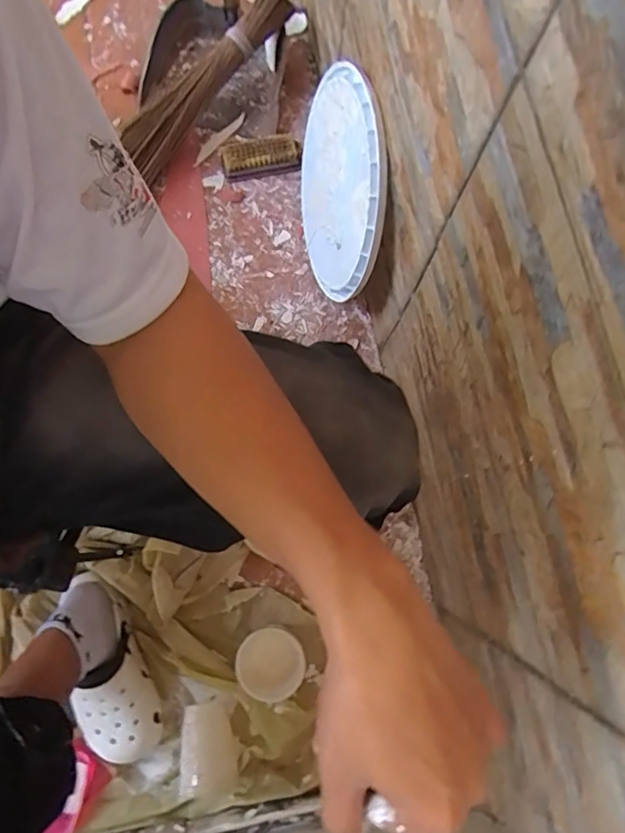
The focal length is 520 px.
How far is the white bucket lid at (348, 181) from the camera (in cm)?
74.9
